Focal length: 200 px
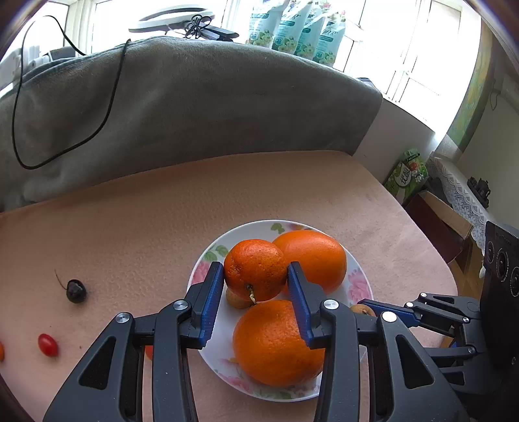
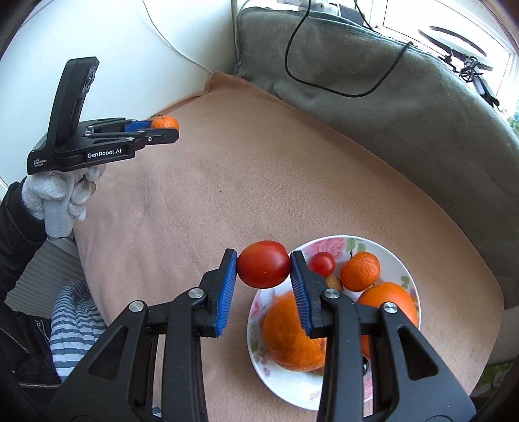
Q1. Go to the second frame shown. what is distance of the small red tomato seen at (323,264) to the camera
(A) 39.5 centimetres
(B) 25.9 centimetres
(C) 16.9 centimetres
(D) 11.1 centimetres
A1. C

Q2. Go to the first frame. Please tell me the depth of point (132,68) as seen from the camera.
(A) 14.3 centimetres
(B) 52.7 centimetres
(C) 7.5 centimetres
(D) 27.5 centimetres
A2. A

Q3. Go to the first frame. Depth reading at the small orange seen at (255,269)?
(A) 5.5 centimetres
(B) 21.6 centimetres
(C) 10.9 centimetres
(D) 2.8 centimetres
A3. C

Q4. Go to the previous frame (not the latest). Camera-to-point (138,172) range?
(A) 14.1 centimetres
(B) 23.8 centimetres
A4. B

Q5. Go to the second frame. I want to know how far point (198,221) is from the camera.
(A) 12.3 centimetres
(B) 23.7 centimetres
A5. B

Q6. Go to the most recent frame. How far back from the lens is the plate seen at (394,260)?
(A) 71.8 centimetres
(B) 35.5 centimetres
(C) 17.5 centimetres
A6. C

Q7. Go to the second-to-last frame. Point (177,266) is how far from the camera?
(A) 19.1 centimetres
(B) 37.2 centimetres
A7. A

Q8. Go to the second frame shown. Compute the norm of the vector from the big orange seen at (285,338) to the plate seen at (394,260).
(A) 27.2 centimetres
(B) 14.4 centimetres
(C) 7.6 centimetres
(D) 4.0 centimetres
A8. B

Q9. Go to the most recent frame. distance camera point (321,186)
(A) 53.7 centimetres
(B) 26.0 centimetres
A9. B

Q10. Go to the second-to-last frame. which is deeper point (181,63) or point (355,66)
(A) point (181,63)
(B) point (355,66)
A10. B

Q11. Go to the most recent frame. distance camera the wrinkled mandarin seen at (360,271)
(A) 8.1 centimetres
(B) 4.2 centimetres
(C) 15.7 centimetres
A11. C

